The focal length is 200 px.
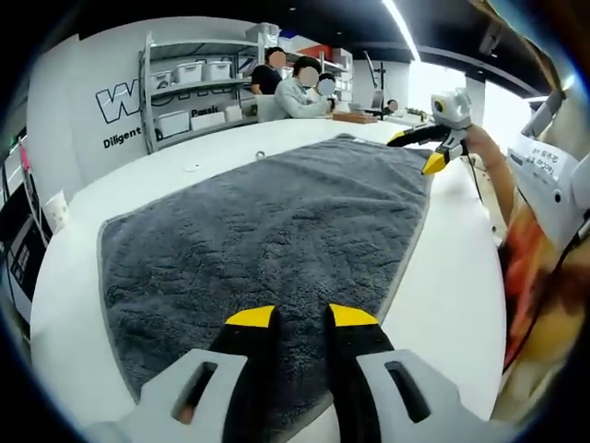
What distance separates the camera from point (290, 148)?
49.0 cm

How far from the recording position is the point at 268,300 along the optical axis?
0.128 meters

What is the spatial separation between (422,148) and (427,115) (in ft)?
11.559

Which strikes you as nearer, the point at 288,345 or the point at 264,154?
the point at 288,345

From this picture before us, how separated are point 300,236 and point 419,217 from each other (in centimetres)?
15.7

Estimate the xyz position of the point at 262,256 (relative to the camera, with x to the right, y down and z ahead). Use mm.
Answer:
(-31, 30, 165)

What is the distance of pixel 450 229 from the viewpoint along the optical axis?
0.637 ft

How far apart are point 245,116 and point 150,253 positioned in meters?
2.948

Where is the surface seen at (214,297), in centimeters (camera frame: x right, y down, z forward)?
(-6.2, 5.7, 12.7)

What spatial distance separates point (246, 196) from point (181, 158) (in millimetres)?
426

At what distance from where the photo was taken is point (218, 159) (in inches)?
17.49

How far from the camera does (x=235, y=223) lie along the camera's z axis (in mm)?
206

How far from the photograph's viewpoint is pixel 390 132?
2.927 ft

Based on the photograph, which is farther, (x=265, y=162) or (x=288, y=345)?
(x=265, y=162)

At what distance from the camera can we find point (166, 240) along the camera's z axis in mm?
180

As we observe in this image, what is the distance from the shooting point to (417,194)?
0.269 m

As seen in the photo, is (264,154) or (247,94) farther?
(247,94)

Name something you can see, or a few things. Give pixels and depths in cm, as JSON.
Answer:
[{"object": "white table", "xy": [184, 180], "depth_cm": 33.8}]
